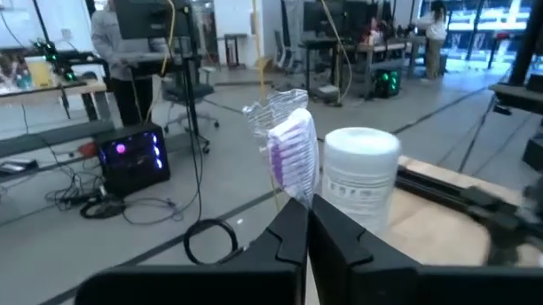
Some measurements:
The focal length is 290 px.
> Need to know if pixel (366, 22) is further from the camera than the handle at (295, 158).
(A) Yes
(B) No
A
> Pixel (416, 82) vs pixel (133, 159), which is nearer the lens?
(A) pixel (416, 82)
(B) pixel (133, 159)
B
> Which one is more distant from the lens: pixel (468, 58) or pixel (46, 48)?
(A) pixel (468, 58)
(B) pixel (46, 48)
A
